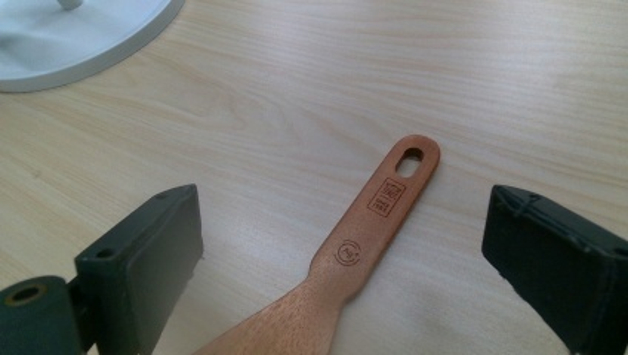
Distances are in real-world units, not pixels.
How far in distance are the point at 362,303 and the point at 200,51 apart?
0.216 metres

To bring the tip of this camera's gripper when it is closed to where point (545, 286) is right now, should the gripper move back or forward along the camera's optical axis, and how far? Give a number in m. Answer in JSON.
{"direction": "back", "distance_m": 0.039}

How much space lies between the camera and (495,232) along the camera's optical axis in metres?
0.088

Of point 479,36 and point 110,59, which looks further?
point 110,59

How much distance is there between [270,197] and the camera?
169 mm

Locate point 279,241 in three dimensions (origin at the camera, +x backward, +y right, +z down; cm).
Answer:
(-15.6, -1.6, 3.1)

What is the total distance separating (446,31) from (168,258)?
22.6 cm

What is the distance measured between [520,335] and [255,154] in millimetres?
149

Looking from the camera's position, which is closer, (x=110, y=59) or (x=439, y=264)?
(x=439, y=264)

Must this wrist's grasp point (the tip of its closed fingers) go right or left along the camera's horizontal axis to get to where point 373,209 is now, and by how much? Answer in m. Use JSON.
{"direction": "right", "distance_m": 0.019}

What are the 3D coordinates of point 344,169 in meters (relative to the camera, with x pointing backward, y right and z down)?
(-0.172, 0.017, -0.005)

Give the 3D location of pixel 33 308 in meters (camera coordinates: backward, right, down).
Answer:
(-0.052, -0.046, 0.021)

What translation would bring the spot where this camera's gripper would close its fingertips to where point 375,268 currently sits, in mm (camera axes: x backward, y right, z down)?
(-30, 19, 32)

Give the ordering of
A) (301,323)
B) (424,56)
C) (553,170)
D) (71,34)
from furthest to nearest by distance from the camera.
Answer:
(71,34)
(424,56)
(553,170)
(301,323)

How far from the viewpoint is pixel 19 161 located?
20.8 cm

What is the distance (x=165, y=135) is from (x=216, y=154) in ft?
0.139

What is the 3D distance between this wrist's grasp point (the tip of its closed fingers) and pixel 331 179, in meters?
0.058

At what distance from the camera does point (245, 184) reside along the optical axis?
0.176 metres

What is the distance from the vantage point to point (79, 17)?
0.934 ft

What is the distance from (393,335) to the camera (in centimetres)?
12.8

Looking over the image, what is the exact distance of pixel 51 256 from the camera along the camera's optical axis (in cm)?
16.7

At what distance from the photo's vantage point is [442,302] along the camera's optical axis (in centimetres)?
13.2

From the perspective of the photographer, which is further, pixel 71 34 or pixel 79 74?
pixel 71 34

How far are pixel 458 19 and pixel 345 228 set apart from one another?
0.180 metres

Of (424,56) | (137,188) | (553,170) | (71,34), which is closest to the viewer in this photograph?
(553,170)

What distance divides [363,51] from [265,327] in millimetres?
183

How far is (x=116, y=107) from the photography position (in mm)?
224
